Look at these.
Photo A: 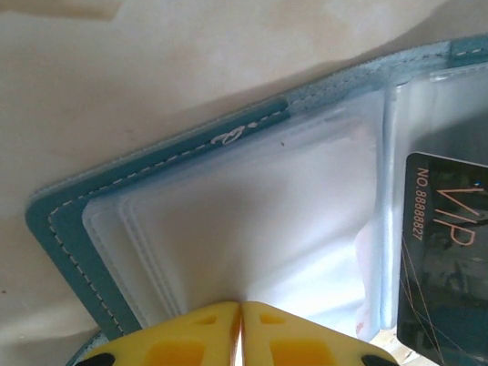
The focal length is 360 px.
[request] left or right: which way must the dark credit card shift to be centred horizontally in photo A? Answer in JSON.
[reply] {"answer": "left"}
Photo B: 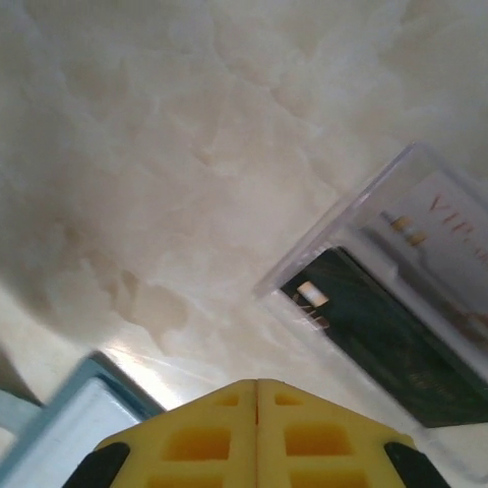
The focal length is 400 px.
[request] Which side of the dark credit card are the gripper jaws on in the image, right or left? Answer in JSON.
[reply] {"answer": "left"}
